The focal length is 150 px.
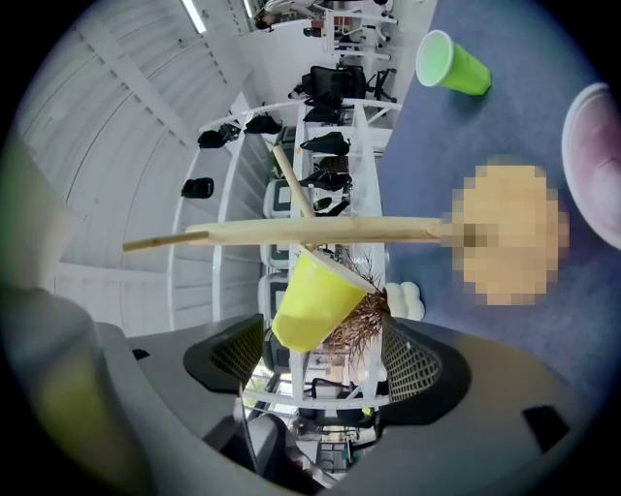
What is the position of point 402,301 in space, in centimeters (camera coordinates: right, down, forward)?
(17.0, 11.2, 26.4)

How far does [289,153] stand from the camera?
919 mm

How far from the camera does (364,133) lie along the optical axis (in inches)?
29.85

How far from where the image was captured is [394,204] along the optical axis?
1.301 feet

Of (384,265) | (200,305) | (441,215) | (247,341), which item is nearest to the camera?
(247,341)

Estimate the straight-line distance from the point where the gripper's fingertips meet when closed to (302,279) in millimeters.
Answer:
29

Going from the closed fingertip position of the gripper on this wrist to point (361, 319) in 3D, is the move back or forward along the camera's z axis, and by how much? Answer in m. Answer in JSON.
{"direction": "forward", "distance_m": 0.149}

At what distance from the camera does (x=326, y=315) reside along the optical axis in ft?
0.344

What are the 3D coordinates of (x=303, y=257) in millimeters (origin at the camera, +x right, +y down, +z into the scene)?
(-12, 8, 115)

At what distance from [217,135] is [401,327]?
1.342 m

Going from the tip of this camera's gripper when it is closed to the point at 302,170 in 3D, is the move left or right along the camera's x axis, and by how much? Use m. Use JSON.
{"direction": "left", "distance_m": 0.076}

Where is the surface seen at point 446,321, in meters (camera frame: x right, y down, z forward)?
(0.217, 0.126, 0.184)

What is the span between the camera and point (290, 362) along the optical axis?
56.8cm

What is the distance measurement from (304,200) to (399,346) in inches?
4.38

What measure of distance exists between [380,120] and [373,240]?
2.303 meters

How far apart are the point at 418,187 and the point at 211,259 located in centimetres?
143.3

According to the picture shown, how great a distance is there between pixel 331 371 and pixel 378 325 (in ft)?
18.211

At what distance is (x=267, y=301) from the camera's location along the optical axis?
784 mm

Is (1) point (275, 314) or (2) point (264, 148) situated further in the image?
(2) point (264, 148)

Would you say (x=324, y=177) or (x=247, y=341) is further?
(x=324, y=177)

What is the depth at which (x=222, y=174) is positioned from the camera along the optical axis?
1188 mm

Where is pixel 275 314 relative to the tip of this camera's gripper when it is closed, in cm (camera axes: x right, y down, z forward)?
(-23.7, 33.3, 66.8)

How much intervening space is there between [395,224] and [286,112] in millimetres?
1415

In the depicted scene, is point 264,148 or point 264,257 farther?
point 264,148

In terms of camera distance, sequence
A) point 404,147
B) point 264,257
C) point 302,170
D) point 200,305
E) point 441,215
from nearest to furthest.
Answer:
1. point 441,215
2. point 404,147
3. point 302,170
4. point 264,257
5. point 200,305

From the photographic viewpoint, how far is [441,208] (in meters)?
0.208

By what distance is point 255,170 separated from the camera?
42.97 inches
